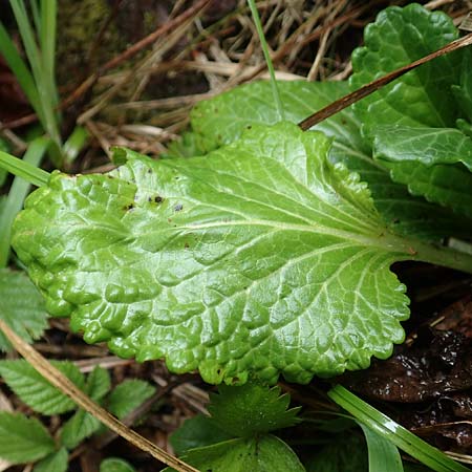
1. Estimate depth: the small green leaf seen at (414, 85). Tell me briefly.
Looks like 293 mm.
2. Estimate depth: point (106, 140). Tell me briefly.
Looks like 373 mm.
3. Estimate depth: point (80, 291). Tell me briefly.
Looks like 254 mm.
